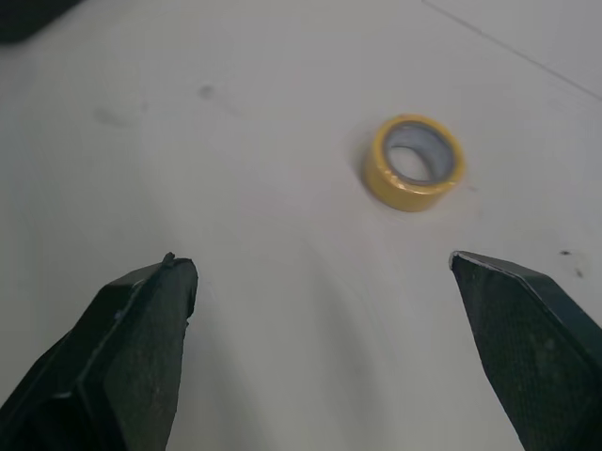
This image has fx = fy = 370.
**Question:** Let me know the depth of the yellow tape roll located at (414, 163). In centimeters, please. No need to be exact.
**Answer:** 19 cm

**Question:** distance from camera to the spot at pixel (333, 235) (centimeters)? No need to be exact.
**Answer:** 17 cm

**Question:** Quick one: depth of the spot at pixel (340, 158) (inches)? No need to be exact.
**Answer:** 7 in

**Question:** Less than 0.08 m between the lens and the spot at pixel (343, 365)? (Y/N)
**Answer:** N

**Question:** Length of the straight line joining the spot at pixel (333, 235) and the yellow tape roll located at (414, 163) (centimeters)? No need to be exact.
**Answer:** 6 cm

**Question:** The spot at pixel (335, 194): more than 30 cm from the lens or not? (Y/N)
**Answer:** N

